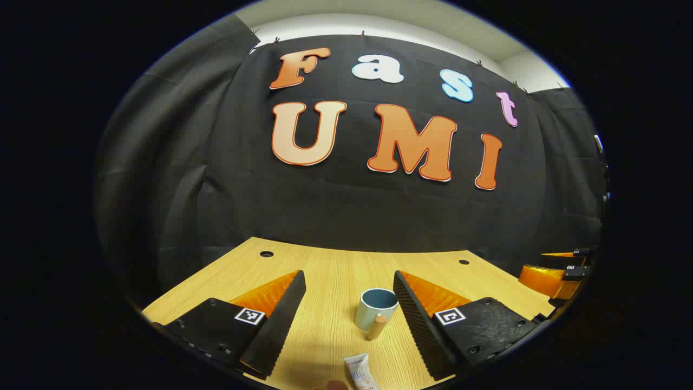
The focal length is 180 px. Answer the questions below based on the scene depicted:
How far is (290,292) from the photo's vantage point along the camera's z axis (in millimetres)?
101

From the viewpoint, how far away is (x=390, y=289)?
0.41m

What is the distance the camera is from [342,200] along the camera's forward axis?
704mm

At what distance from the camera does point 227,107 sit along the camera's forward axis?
0.61 meters

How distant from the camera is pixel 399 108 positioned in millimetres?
644

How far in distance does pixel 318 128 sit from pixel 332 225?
0.47 m

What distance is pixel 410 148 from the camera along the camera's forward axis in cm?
66.3

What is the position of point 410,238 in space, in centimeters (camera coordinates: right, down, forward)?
(28.7, 19.6, 72.1)

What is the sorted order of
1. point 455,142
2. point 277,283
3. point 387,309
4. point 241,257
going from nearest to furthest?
point 277,283 → point 387,309 → point 241,257 → point 455,142

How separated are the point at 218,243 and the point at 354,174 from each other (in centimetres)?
74.4

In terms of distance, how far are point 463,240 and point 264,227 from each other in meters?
0.96

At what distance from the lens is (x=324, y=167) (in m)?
0.68

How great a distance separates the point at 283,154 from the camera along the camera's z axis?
26.21 inches

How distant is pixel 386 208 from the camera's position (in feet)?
2.32

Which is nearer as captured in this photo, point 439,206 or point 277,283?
point 277,283

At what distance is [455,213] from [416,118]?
1.714 ft

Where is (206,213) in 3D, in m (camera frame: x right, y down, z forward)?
(-0.672, 0.078, 0.627)

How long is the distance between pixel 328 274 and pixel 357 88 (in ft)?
2.78

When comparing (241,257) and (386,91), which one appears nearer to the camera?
(241,257)

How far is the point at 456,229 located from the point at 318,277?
662 mm

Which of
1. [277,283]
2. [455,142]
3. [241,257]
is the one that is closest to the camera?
[277,283]

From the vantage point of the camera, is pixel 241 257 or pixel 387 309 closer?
pixel 387 309

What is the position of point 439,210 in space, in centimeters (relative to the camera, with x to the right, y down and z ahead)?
(41.8, 5.7, 70.2)
